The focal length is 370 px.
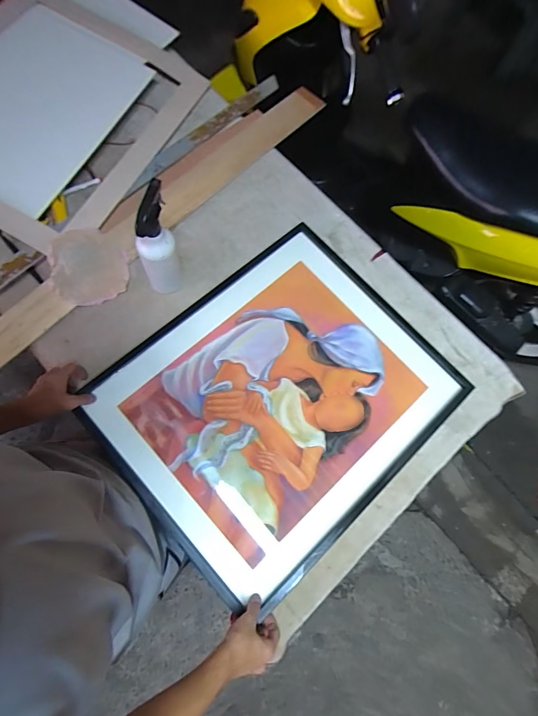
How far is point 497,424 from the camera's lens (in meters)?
1.515

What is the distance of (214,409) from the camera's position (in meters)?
0.716

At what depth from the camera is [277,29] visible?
939 mm

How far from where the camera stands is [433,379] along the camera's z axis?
76.3 centimetres

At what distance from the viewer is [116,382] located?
27.87 inches

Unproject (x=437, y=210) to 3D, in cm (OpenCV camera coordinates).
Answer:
(50.3, -44.3, 111.3)

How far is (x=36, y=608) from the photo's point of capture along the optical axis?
0.241m

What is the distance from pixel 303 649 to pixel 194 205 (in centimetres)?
144.6

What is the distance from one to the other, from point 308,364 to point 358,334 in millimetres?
129

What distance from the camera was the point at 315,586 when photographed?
2.143 ft

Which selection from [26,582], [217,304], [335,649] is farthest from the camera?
[335,649]

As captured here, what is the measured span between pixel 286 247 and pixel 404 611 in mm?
1336

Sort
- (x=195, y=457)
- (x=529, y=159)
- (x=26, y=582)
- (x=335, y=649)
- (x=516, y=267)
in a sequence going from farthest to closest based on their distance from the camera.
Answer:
(x=335, y=649) → (x=529, y=159) → (x=516, y=267) → (x=195, y=457) → (x=26, y=582)

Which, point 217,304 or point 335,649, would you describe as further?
point 335,649

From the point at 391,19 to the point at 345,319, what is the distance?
0.585 m

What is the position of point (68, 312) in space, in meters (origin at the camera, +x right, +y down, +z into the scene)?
(-0.397, -0.090, 0.737)

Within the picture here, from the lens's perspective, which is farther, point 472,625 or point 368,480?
point 472,625

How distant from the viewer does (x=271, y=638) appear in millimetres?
581

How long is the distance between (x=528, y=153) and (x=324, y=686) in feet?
6.178

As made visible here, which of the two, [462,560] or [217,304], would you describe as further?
[462,560]

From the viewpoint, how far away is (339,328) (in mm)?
789

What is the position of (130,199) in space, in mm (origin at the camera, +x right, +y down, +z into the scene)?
(-301, -345, 809)

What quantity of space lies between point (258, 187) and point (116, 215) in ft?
1.061
